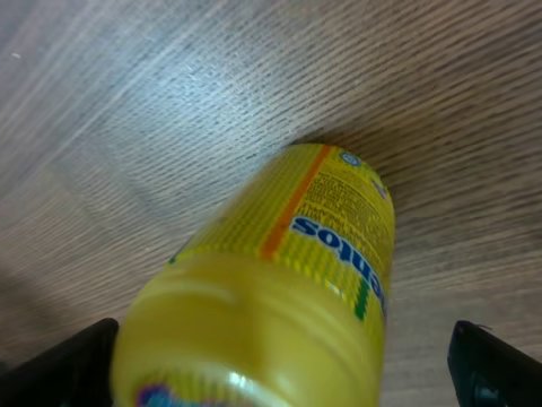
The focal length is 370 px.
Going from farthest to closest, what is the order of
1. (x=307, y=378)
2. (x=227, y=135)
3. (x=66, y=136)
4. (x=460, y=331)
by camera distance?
(x=66, y=136)
(x=227, y=135)
(x=460, y=331)
(x=307, y=378)

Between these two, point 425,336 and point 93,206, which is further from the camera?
point 93,206

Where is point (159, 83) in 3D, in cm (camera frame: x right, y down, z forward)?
(-4.4, -4.8, 14.6)

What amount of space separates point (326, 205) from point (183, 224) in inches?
4.05

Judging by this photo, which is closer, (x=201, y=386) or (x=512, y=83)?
(x=201, y=386)

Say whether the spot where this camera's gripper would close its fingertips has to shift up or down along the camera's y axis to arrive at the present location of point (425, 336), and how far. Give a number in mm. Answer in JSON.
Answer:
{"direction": "down", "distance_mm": 24}

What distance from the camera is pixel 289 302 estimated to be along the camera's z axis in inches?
2.63

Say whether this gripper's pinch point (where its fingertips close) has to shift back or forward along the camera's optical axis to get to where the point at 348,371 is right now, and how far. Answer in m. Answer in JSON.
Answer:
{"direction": "back", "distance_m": 0.028}

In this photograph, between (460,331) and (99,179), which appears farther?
(99,179)

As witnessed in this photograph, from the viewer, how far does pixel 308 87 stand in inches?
5.01

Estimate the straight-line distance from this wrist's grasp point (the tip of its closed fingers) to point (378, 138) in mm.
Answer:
74

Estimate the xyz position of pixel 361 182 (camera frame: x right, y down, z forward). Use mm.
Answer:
(27, -6, 109)

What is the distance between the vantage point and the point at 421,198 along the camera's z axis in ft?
0.43

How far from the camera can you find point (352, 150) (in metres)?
0.13

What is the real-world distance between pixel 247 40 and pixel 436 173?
0.264 ft

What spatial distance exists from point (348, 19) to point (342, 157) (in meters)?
0.04

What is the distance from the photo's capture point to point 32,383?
6.4cm

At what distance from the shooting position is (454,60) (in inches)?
4.27

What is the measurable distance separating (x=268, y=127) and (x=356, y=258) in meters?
0.07

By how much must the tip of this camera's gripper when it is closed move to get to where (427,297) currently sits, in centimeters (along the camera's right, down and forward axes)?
(6.2, 0.5, 5.5)

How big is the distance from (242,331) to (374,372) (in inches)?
1.17

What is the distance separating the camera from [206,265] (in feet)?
0.24

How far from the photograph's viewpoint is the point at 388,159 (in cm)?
12.9

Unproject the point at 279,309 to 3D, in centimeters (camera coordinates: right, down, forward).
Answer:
(0.2, 1.9, 6.6)

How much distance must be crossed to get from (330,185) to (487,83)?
0.197ft

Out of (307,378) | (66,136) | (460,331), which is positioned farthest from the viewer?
(66,136)

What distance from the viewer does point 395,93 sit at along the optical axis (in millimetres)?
118
